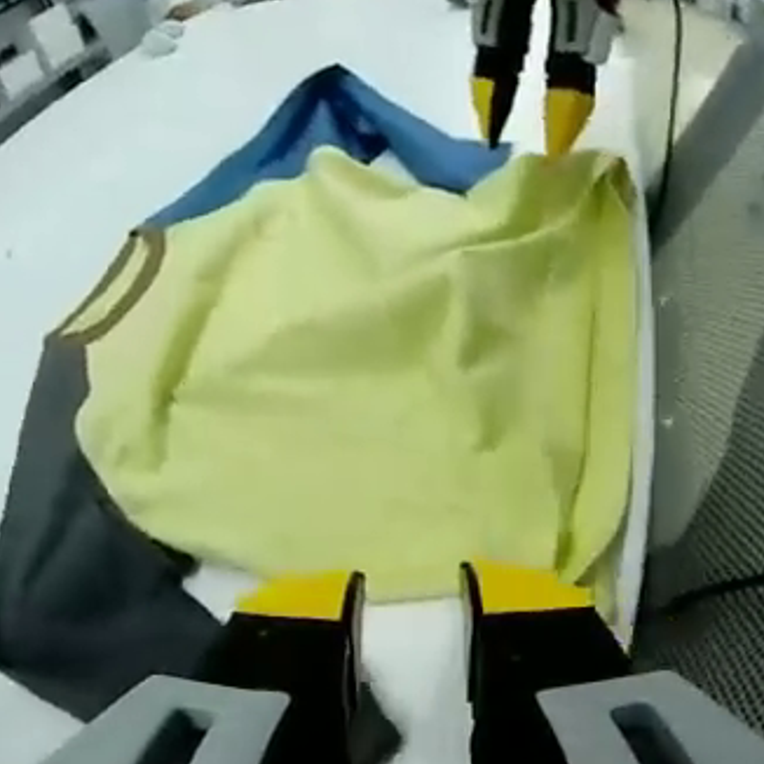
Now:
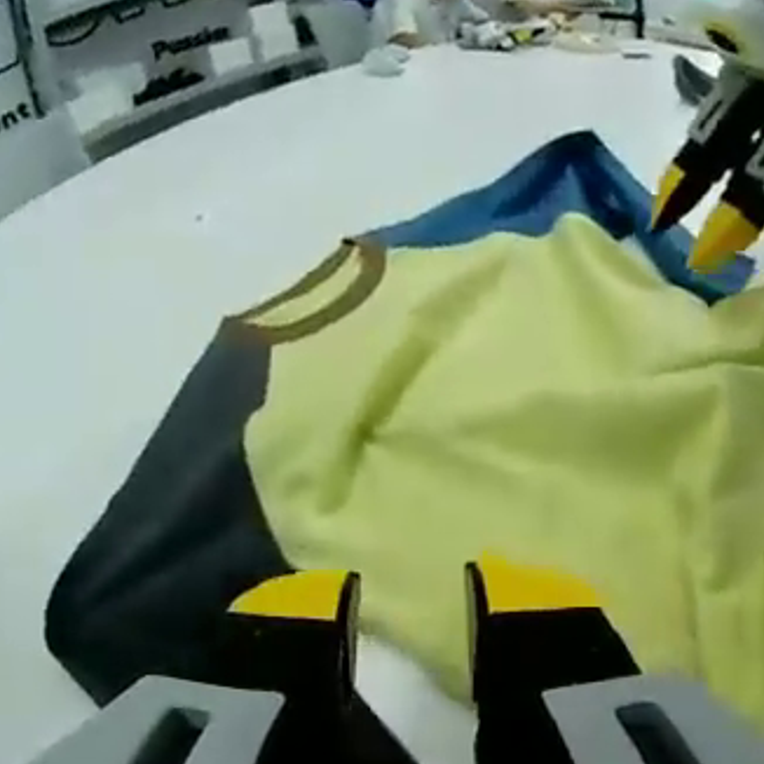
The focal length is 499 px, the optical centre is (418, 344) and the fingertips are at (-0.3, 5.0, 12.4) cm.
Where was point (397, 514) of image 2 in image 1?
[206, 457]
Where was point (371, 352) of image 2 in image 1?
[163, 325]
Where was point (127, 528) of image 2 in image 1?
[17, 544]
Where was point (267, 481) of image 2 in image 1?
[100, 460]
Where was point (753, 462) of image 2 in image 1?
[504, 330]
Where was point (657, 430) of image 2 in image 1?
[406, 323]
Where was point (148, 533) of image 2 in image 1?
[31, 541]
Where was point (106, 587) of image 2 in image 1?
[16, 598]
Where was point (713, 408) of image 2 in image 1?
[450, 292]
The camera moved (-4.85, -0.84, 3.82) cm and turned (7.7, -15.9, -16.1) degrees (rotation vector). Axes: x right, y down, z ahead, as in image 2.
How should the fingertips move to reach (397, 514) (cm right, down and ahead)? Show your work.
In image 1: (206, 457)
Lens distortion: too large to triangulate
Depth by eye ≈ 20.1 cm
Right of the camera ≈ -0.9 cm
Down from the camera ≈ 7.2 cm
Offset = (right, down, depth) - fingertips = (-0.9, 7.2, 20.1) - (-0.3, 5.0, 12.4) = (-0.6, 2.2, 7.7) cm
Would closing now pinch that exact spot? no
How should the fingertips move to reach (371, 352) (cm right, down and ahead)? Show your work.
In image 1: (163, 325)
Lens distortion: too large to triangulate
Depth by eye ≈ 28.0 cm
Right of the camera = (x - centre x) · depth / focal length = (371 - 418) · 28.0 / 499 = -2.6 cm
Down from the camera = (y - centre y) · depth / focal length = (352 - 344) · 28.0 / 499 = 0.4 cm
Offset = (right, down, depth) - fingertips = (-2.6, 0.4, 28.0) - (-0.3, 5.0, 12.4) = (-2.3, -4.6, 15.6) cm
Would closing now pinch that exact spot? no
